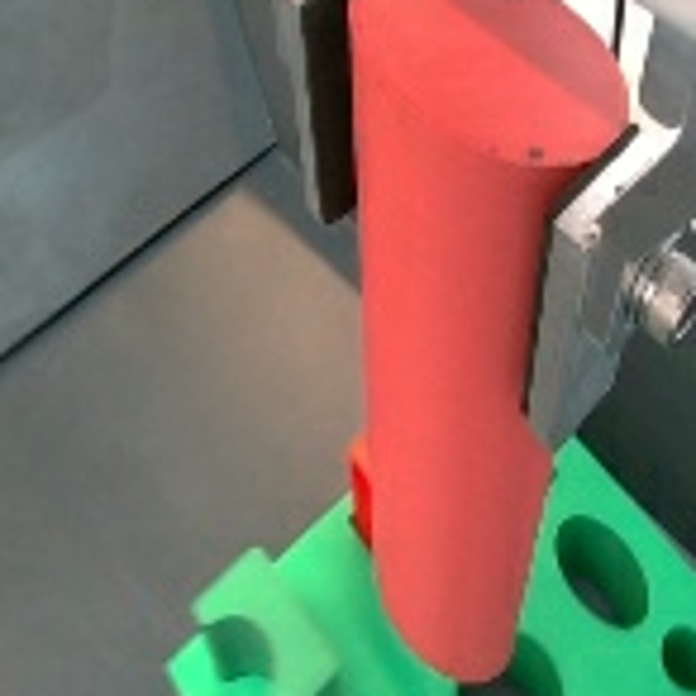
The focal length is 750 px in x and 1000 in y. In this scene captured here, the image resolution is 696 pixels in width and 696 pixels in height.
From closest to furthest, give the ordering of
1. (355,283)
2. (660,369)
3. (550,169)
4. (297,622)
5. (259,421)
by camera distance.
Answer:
(550,169)
(297,622)
(660,369)
(259,421)
(355,283)

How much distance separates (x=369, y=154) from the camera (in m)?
0.134

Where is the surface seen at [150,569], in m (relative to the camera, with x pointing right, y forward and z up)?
(-0.116, 0.442, -0.098)

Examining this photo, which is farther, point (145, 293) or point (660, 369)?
point (145, 293)

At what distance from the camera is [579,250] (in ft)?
0.353

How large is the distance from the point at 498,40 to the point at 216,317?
16.39 inches

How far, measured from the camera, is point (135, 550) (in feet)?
1.471

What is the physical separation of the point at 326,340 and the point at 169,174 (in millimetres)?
158

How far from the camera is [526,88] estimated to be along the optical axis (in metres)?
0.125

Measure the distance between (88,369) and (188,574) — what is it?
0.141 m

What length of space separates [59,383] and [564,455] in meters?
0.329

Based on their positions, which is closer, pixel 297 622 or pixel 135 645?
pixel 297 622

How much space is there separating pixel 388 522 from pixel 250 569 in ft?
0.530

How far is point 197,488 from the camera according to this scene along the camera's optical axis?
1.531 ft

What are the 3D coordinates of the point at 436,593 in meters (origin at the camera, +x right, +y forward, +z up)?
(0.023, 0.187, -0.047)

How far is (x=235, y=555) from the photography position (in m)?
0.444

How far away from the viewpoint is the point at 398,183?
0.422ft

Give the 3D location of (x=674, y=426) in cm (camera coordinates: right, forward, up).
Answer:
(19.0, 41.6, -3.4)

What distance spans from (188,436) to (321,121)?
1.171 ft

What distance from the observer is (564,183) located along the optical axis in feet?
0.387

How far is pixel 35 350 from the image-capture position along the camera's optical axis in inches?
20.61

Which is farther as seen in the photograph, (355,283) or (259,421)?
(355,283)

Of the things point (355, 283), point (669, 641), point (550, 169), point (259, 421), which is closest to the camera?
point (550, 169)
